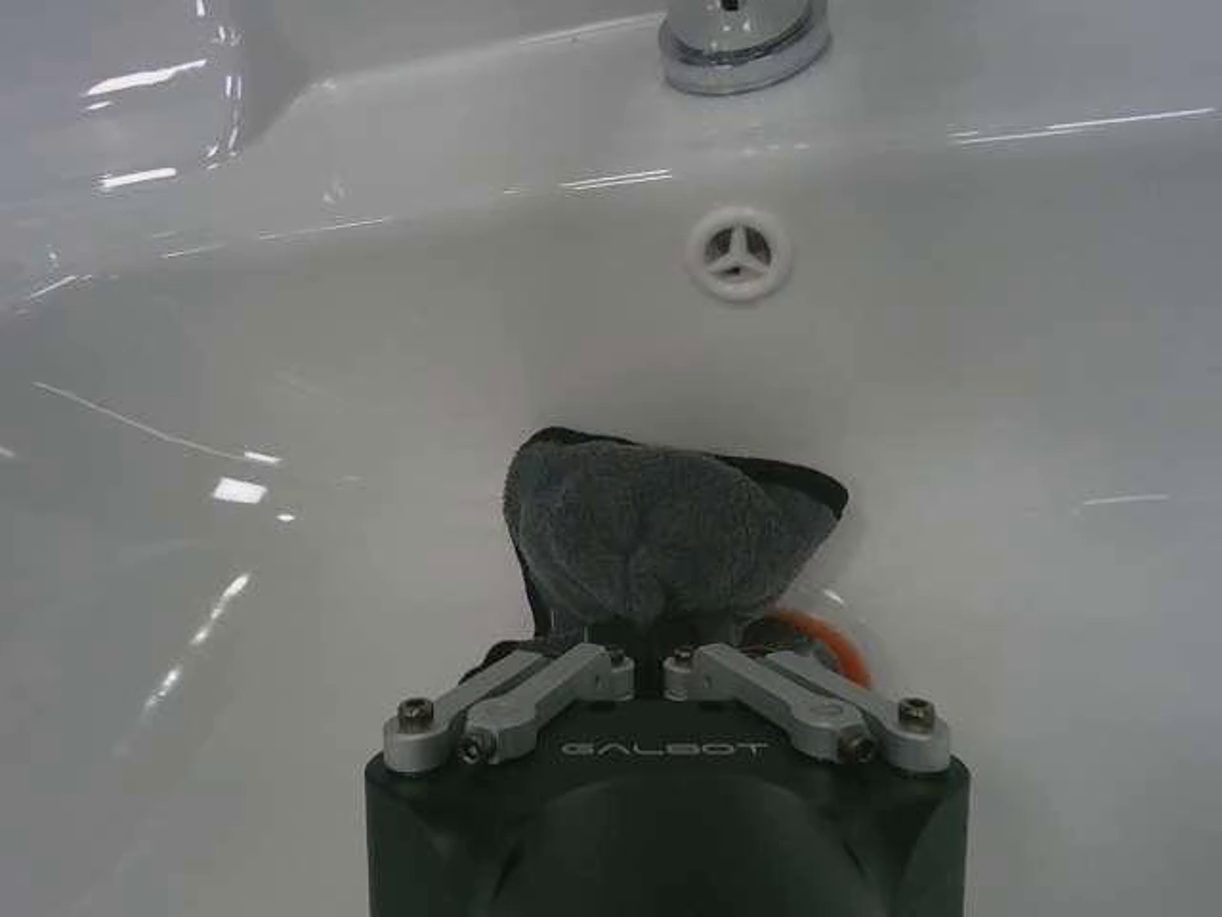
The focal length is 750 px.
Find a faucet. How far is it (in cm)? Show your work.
Pixel: (722, 46)
Edge pixels: (661, 47), (825, 47)
Size in the image = 825 − 661 = 164 px
Physical size ≈ 4.6 cm
Distance = focal length × physical size ÷ size in the image = 750 × 4.6 ÷ 164 = 21.0 cm
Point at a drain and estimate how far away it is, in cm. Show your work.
Pixel: (739, 256)
Edge pixels: (692, 239), (788, 271)
Size in the image = √((788 − 692)² + (271 − 239)²) = 101 px
Physical size ≈ 2.8 cm
Distance = focal length × physical size ÷ size in the image = 750 × 2.8 ÷ 101 = 20.8 cm
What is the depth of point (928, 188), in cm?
18.1
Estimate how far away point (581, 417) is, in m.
0.250
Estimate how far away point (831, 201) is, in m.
0.188
